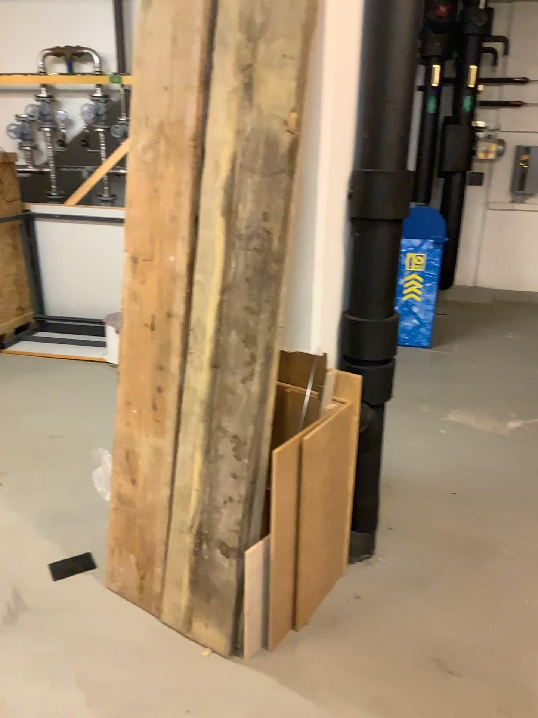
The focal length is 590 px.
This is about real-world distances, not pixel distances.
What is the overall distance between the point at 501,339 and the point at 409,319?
0.86 metres

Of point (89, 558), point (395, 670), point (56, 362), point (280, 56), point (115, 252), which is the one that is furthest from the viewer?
point (115, 252)

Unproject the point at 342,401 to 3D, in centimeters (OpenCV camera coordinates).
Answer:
(25, 17, 198)

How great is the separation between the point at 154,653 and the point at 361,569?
2.67 ft

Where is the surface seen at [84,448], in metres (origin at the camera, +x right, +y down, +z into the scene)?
(-0.94, 0.50, 3.06)

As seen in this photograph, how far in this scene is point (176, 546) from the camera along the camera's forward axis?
188 cm

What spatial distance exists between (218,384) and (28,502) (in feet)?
4.47

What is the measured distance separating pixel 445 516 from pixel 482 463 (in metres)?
0.56

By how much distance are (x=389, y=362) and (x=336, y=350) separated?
215 millimetres

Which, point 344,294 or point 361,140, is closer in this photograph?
point 361,140

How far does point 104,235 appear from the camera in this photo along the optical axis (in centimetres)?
456

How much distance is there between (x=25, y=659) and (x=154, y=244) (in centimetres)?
132

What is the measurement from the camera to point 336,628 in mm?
1960

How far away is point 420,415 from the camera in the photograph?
3.51 metres

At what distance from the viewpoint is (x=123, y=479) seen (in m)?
1.98

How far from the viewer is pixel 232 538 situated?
1774 millimetres

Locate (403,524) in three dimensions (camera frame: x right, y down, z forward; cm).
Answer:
(57, 73, 251)

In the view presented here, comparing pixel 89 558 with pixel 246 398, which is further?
pixel 89 558

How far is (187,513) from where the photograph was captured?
1.84 meters

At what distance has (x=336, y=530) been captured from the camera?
81.1 inches

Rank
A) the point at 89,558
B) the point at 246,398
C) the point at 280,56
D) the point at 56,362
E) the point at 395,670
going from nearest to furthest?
the point at 280,56
the point at 246,398
the point at 395,670
the point at 89,558
the point at 56,362

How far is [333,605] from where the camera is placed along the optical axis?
2055 millimetres

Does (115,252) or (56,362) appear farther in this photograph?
(115,252)
